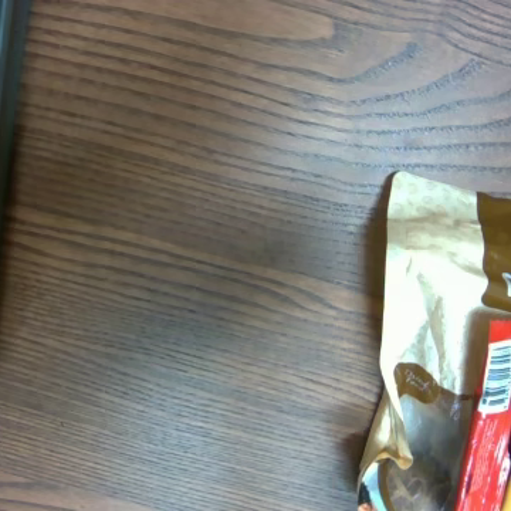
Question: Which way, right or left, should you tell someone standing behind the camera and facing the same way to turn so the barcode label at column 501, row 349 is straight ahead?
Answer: Right.

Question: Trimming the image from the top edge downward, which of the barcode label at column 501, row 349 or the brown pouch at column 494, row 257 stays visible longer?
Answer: The barcode label.

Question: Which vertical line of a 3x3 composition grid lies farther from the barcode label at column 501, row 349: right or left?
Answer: Left.

